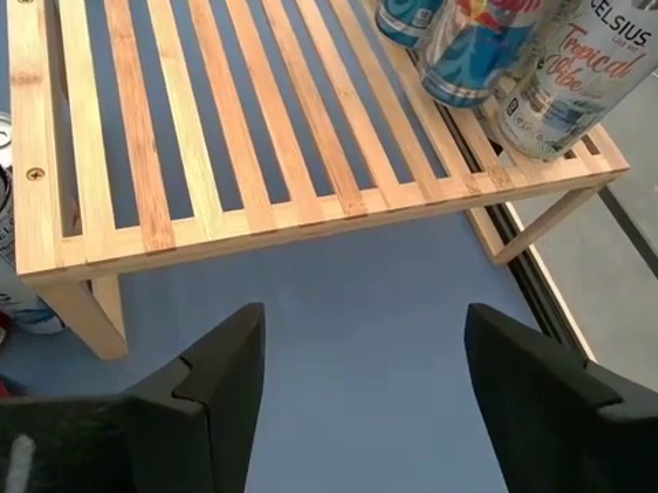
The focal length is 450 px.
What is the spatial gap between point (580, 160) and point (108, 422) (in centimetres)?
35.4

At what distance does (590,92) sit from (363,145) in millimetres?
141

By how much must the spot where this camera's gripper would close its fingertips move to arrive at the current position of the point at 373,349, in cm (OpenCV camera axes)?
(2.9, 7.3, 28.5)

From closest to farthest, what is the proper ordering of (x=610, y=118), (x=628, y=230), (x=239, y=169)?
(x=239, y=169)
(x=628, y=230)
(x=610, y=118)

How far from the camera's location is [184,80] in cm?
27.6

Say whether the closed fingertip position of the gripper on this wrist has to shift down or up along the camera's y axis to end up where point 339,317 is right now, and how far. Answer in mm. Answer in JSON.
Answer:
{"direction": "down", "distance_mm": 45}

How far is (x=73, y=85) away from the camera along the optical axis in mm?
256

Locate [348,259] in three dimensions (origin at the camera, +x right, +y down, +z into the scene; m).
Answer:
(0.019, 0.013, 0.434)

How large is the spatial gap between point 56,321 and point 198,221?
18.0 cm

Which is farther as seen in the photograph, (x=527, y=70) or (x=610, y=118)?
(x=610, y=118)

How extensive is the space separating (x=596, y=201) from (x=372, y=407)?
174.7cm

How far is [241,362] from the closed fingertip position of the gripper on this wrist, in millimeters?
39

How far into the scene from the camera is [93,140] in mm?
243

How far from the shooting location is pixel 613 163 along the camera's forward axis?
0.327 meters

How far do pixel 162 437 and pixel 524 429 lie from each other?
0.061 metres

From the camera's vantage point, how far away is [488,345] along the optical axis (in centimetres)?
9.0

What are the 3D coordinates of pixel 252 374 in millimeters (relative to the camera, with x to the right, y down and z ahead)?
(-15, 26, 89)

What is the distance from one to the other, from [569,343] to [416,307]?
6.03 inches

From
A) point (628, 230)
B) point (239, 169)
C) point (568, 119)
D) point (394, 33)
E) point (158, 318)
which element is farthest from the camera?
point (628, 230)

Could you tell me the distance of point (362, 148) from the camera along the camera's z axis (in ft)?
0.921

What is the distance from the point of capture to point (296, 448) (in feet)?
1.117

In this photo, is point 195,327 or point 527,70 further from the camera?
point 195,327

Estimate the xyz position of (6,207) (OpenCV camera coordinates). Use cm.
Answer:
(-16.9, -2.0, 22.8)

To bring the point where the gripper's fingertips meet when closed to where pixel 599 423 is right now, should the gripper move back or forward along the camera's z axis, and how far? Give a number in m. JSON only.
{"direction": "back", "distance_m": 0.050}

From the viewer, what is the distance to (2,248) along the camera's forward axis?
237 millimetres

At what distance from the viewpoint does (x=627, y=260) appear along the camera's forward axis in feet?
5.319

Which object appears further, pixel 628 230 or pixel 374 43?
pixel 628 230
